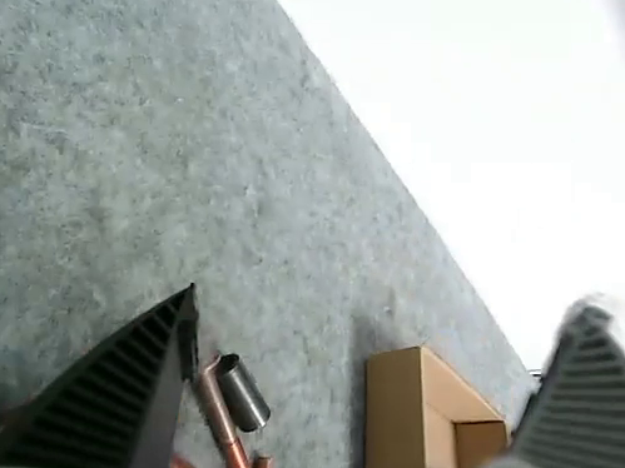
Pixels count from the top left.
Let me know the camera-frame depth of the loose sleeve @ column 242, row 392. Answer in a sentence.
The depth of the loose sleeve @ column 242, row 392 is 25.9 centimetres.
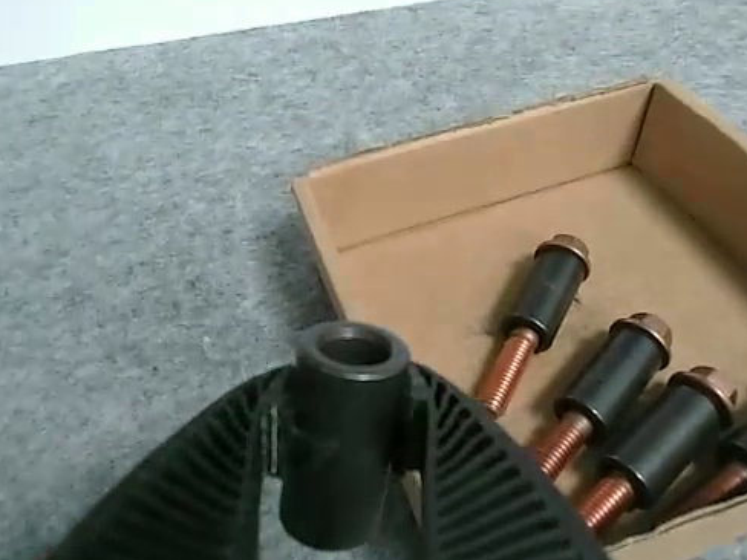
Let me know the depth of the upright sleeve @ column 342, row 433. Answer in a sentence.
The depth of the upright sleeve @ column 342, row 433 is 11.2 centimetres.
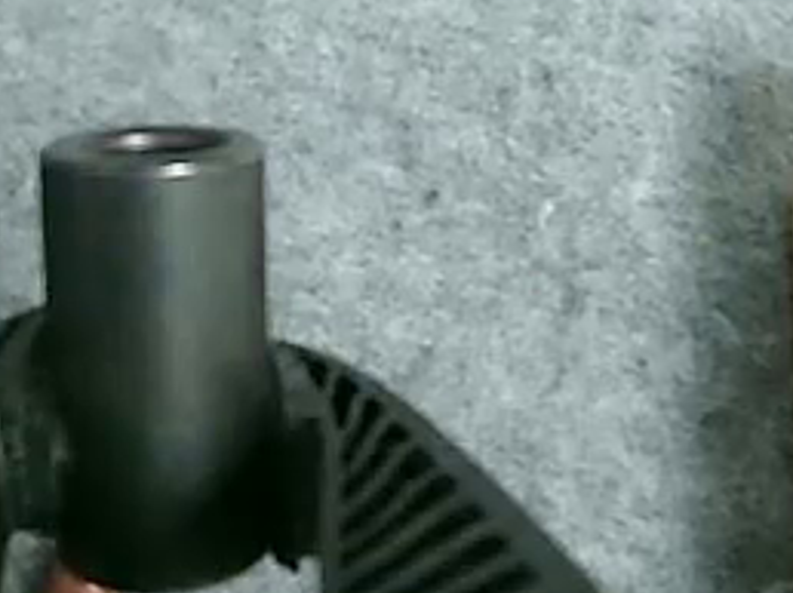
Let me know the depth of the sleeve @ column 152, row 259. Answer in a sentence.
The depth of the sleeve @ column 152, row 259 is 11.1 centimetres.
